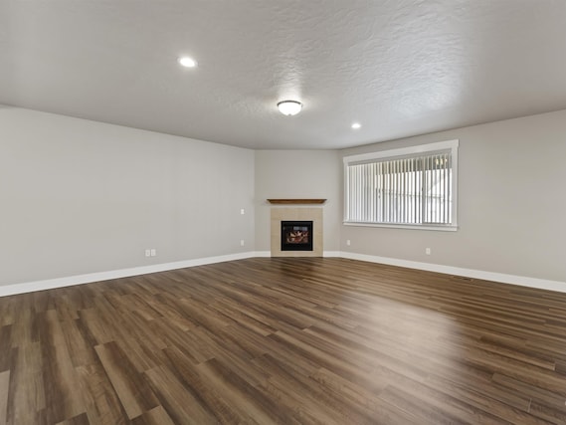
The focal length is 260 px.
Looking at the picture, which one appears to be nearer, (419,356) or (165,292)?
(419,356)

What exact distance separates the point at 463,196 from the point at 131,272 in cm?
606

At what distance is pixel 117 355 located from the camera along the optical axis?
219 centimetres

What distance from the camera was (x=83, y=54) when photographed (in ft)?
8.31

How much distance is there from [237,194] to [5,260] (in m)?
3.89

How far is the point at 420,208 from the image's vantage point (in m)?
5.06

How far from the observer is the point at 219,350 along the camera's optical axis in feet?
7.32

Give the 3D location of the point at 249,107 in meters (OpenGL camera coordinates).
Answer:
(-0.48, 1.50, -3.79)

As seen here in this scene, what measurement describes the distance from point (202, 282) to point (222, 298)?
916 millimetres

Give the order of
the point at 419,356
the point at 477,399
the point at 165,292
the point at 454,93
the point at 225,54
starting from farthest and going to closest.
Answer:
1. the point at 165,292
2. the point at 454,93
3. the point at 225,54
4. the point at 419,356
5. the point at 477,399

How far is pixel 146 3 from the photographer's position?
1871 mm

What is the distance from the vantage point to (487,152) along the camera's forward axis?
4.24m

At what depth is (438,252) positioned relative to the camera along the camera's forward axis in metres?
4.81

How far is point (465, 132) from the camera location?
4473 mm

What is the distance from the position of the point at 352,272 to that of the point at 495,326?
2444 millimetres

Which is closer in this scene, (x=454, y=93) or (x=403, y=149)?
(x=454, y=93)

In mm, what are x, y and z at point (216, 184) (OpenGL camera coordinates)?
(-1483, 628, -5977)

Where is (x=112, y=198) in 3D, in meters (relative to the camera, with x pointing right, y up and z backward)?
(-2.92, 0.24, -4.66)

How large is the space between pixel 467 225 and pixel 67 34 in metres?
5.76

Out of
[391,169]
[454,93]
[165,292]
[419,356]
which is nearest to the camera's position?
[419,356]

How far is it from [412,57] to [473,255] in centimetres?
364

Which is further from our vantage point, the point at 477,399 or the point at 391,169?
the point at 391,169

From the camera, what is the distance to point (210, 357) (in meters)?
2.13
